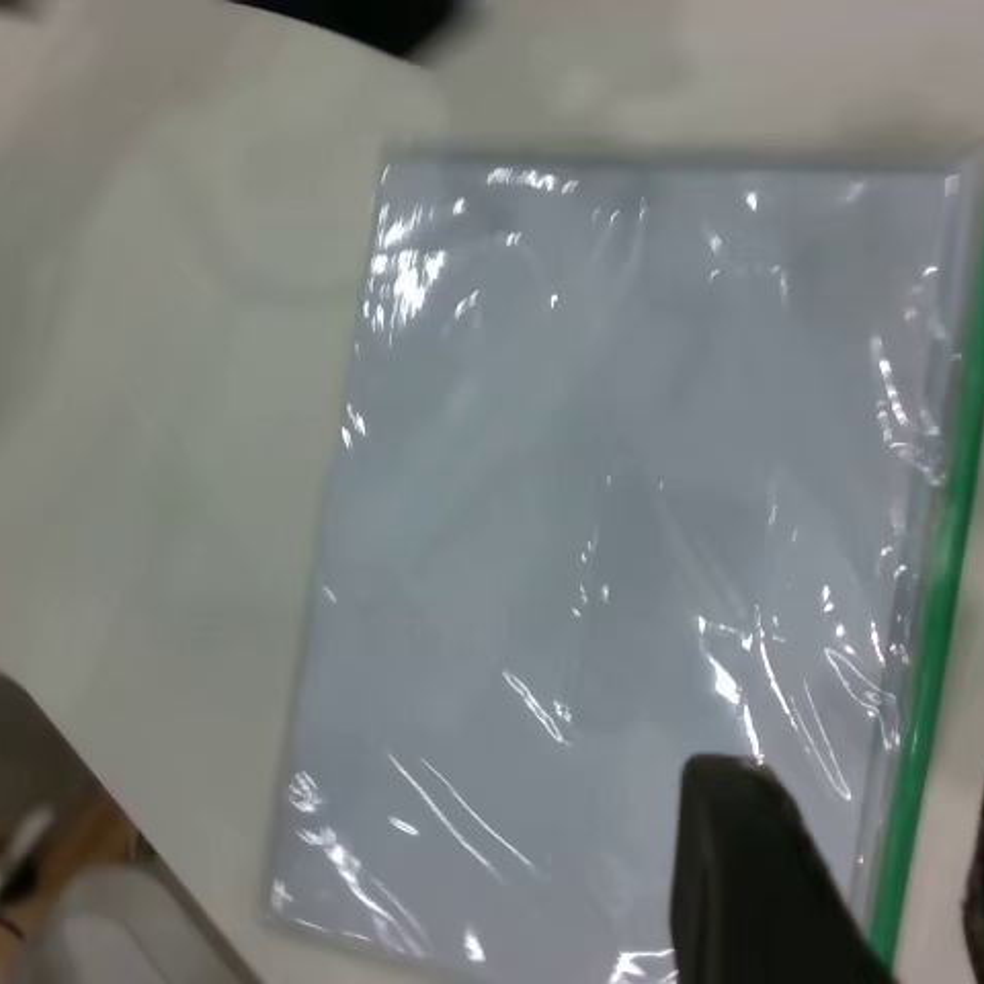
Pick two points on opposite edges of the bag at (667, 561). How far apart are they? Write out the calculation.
Physical size ≈ 22.6 cm
Edges: (323, 516), (921, 595)
Size in the image = √((921 - 323)² + (595 - 516)²) = 603 px
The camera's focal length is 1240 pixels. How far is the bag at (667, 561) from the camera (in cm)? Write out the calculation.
Depth = focal length × physical size / size in the image = 1240 × 22.6 / 603 = 46.5 cm
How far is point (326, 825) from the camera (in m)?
0.511
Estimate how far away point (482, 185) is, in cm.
49.3
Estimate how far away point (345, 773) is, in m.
0.509
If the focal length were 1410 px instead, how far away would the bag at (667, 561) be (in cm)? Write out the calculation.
Depth = focal length × physical size / size in the image = 1410 × 22.6 / 603 = 52.8 cm
